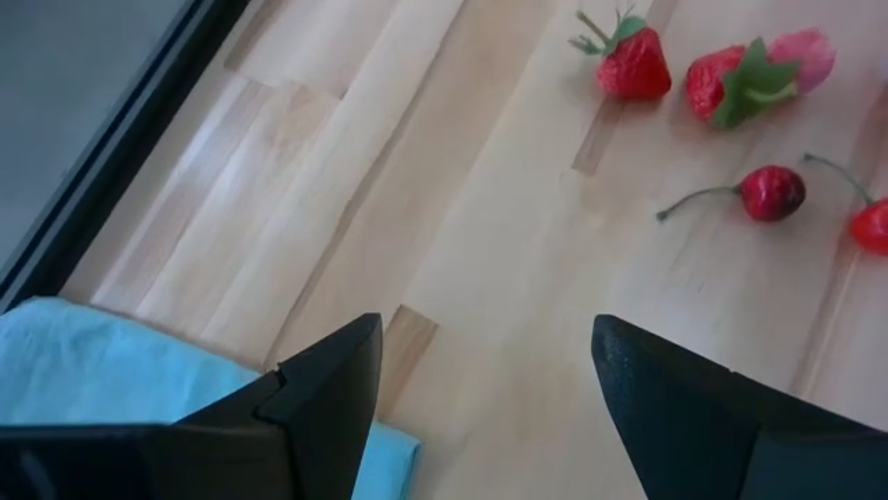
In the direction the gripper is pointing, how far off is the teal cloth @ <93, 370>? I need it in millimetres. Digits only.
99
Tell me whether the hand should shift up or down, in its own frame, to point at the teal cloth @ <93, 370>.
down
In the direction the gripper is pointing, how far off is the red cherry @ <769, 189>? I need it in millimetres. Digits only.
84
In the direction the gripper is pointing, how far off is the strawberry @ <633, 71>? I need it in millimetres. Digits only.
123
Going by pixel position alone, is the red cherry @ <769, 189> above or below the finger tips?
above
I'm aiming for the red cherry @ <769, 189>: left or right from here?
right
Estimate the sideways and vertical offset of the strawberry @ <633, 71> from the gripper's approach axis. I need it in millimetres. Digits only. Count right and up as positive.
74, 64
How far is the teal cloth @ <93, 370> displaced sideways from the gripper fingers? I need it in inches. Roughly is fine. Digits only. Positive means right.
-8
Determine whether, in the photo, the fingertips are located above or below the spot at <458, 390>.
above
